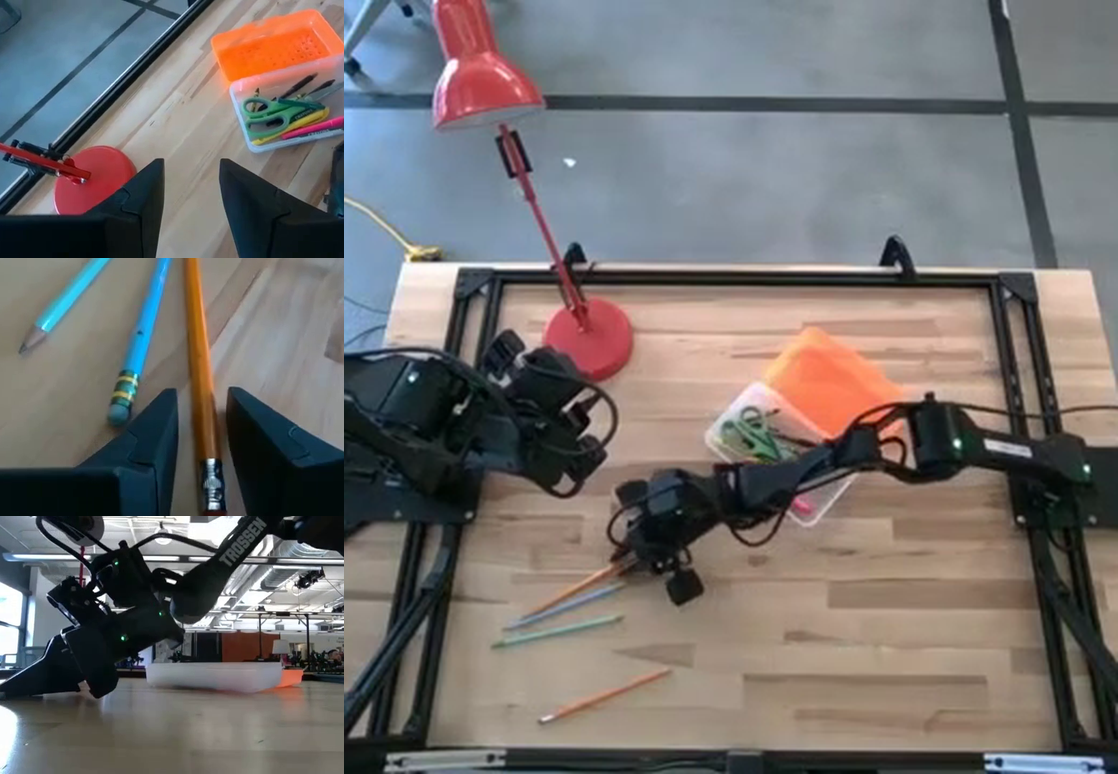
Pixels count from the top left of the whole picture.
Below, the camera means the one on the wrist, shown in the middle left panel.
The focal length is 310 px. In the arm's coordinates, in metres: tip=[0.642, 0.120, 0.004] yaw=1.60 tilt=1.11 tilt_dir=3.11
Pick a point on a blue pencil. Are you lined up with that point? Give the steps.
Blue pencil: at (151, 299)
Spot straight below the gripper: (200, 400)
Gap right in the picture ~ -0.020 m
Gap up in the picture ~ 0.052 m
Picture right, in the arm's axes = (cos(yaw), sin(yaw)) = (cos(1.60), sin(1.60)) = (-0.029, 1.000)
Picture up, in the arm's axes = (-sin(yaw), cos(yaw)) = (-1.000, -0.029)
Move = gap right * picture right + gap up * picture up = -0.020 * (-0.029, 1.000) + 0.052 * (-1.000, -0.029) = (-0.051, -0.022) m
Goal = tip + move = (0.642, 0.120) + (-0.051, -0.022) = (0.591, 0.098) m
Length of the move = sqrt((-0.051)**2 + (-0.022)**2) = 0.056 m
Lined up (within 0.02 m)? 0.056 >= 0.02, so no
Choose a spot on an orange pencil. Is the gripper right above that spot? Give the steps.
Orange pencil: at (193, 338)
Spot straight below the gripper: (200, 400)
Gap right in the picture ~ -0.001 m
Gap up in the picture ~ 0.028 m
Picture right, in the arm's axes = (cos(yaw), sin(yaw)) = (cos(1.60), sin(1.60)) = (-0.029, 1.000)
Picture up, in the arm's axes = (-sin(yaw), cos(yaw)) = (-1.000, -0.029)
Move = gap right * picture right + gap up * picture up = -0.001 * (-0.029, 1.000) + 0.028 * (-1.000, -0.029) = (-0.028, -0.002) m
Goal = tip + move = (0.642, 0.120) + (-0.028, -0.002) = (0.614, 0.118) m
Length of the move = sqrt((-0.028)**2 + (-0.002)**2) = 0.028 m
Lined up (within 0.02 m)? 0.028 >= 0.02, so no
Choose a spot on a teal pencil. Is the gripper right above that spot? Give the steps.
Teal pencil: at (98, 266)
Spot straight below the gripper: (200, 400)
Gap right in the picture ~ -0.048 m
Gap up in the picture ~ 0.074 m
Picture right, in the arm's axes = (cos(yaw), sin(yaw)) = (cos(1.60), sin(1.60)) = (-0.029, 1.000)
Picture up, in the arm's axes = (-sin(yaw), cos(yaw)) = (-1.000, -0.029)
Move = gap right * picture right + gap up * picture up = -0.048 * (-0.029, 1.000) + 0.074 * (-1.000, -0.029) = (-0.073, -0.050) m
Goal = tip + move = (0.642, 0.120) + (-0.073, -0.050) = (0.569, 0.070) m
Length of the move = sqrt((-0.073)**2 + (-0.050)**2) = 0.088 m
Lined up (within 0.02 m)? 0.088 >= 0.02, so no
